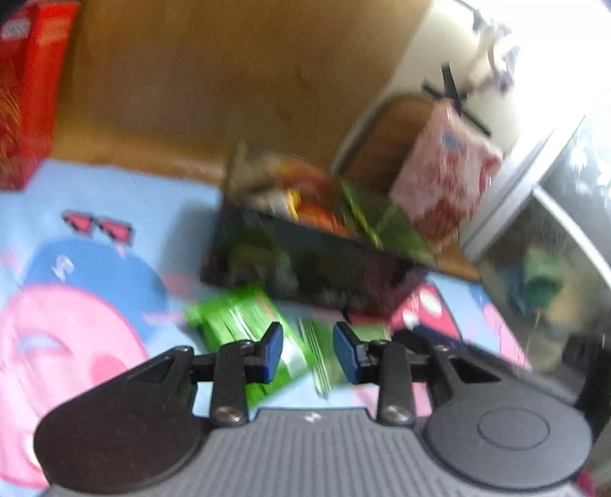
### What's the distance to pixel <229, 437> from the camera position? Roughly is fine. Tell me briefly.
Pixel <229, 437> has a depth from the camera of 5 centimeters.

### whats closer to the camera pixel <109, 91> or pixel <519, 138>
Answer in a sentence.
In the comparison between pixel <109, 91> and pixel <519, 138>, the closer to the camera is pixel <109, 91>.

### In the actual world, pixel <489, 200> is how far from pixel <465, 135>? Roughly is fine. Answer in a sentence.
Taking depth into account, pixel <489, 200> and pixel <465, 135> are 32 centimeters apart.

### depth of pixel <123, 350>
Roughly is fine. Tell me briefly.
Judging by eye, pixel <123, 350> is 15 centimeters from the camera.

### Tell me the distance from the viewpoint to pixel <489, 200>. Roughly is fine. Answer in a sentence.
Relative to the camera, pixel <489, 200> sits at a depth of 58 centimeters.

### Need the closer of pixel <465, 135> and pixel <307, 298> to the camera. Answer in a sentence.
In the depth comparison of pixel <465, 135> and pixel <307, 298>, the closer one is pixel <307, 298>.

